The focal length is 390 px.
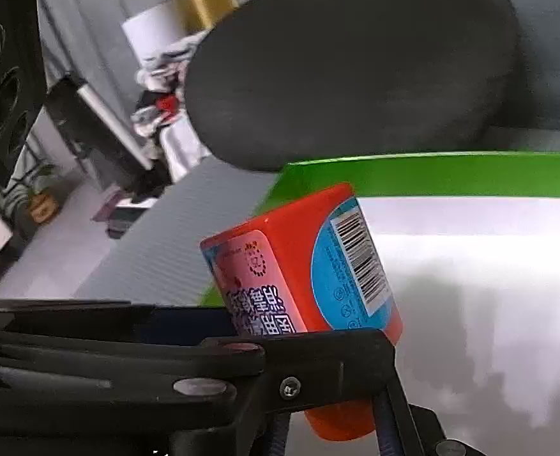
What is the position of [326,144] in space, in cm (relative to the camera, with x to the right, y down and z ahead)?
(3.6, -6.7, 31.1)

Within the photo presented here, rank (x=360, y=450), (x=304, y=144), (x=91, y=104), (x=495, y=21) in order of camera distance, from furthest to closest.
(x=91, y=104), (x=304, y=144), (x=495, y=21), (x=360, y=450)

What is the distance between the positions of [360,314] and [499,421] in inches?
3.62

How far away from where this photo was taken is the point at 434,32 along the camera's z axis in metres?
0.268

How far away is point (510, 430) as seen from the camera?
129 mm

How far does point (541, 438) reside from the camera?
11.9 centimetres

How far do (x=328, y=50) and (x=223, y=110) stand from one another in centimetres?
12.1

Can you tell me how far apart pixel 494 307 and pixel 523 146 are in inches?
7.31

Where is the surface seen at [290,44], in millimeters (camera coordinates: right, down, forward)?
(5, -178, 354)

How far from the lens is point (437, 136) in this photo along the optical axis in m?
0.255

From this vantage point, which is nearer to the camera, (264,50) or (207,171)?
(264,50)

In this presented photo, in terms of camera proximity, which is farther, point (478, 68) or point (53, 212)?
point (53, 212)

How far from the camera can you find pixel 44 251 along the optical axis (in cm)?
155.2

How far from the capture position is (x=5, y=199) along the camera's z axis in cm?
165.3

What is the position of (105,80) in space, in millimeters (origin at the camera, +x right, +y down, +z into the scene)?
(-664, -559, 1310)

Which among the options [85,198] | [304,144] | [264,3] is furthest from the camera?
[85,198]

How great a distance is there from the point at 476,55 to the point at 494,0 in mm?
64

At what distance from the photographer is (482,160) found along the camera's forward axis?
197 mm

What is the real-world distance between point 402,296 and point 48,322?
0.575 feet

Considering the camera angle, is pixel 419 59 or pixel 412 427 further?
pixel 419 59

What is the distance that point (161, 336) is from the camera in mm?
105

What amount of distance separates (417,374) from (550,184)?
132 mm

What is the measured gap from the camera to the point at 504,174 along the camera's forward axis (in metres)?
0.196
